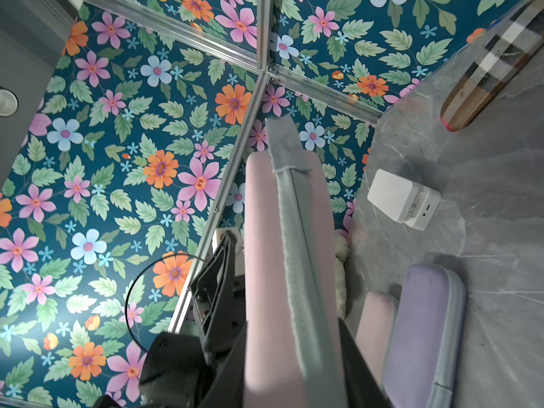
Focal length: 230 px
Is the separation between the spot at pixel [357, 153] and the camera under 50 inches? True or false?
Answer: true
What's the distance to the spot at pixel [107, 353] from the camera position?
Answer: about 26.5 inches
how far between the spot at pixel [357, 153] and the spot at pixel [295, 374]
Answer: about 29.6 inches
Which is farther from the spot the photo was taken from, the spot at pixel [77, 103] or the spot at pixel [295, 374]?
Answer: the spot at pixel [77, 103]
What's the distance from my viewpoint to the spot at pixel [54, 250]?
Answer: about 27.0 inches
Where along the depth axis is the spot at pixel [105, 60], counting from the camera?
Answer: about 27.9 inches
